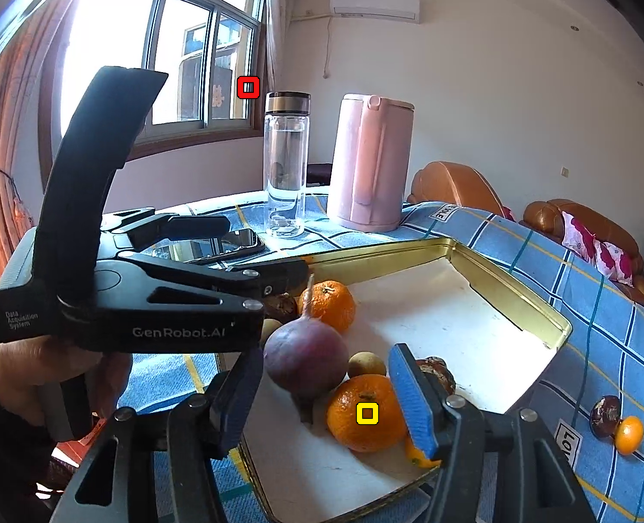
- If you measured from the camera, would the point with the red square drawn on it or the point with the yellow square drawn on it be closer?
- the point with the yellow square drawn on it
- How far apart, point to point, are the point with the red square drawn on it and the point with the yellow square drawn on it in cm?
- 232.6 centimeters
